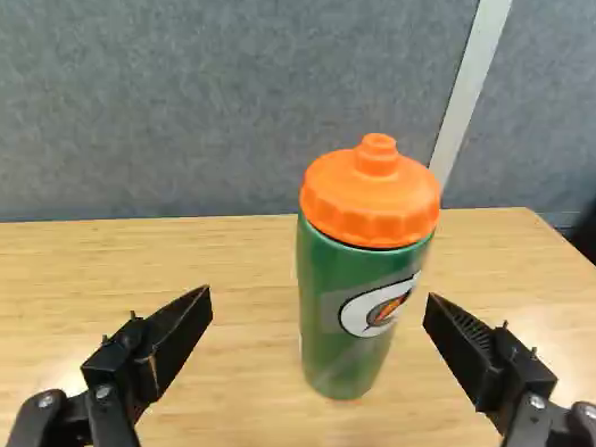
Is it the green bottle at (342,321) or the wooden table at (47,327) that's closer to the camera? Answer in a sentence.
Of the green bottle at (342,321) and the wooden table at (47,327), the shallower in depth is the green bottle.
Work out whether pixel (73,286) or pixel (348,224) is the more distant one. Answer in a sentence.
Between pixel (348,224) and pixel (73,286), the one that lies farther from the camera is pixel (73,286).
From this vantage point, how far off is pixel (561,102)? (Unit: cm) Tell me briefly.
The distance between the lens and pixel (561,102) is 37.7 cm.
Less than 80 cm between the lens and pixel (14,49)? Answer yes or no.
Yes.
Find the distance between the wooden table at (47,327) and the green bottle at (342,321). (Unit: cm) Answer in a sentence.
A straight line from the wooden table at (47,327) to the green bottle at (342,321) would be 33.2 cm long.
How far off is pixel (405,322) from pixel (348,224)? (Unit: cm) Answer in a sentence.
The segment joining pixel (348,224) and pixel (405,322) has a length of 23.0 cm.
